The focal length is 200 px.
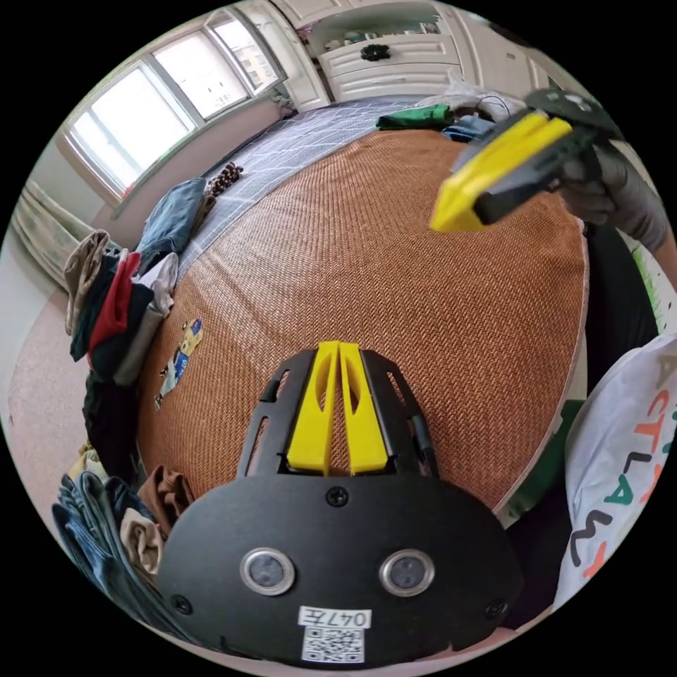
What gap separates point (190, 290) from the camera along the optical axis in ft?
2.102

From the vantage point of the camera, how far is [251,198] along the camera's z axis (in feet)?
2.683

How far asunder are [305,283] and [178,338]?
0.517m

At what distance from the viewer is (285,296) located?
44.0cm

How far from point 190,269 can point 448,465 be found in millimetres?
1116

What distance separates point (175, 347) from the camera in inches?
21.63

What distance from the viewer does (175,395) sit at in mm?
474

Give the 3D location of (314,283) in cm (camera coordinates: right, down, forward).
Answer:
(-5.8, -13.6, 42.7)

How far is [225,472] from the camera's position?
0.342 metres

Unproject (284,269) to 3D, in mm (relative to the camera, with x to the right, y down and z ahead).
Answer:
(-145, -194, 480)

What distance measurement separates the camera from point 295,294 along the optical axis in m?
0.432

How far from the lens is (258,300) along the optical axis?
465mm

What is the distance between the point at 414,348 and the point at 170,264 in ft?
3.812

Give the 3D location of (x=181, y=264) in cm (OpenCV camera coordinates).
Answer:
(-83.7, -42.3, 79.4)

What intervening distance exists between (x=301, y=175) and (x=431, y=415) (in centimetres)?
109.2

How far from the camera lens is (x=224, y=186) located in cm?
109.8

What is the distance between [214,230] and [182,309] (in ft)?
1.628
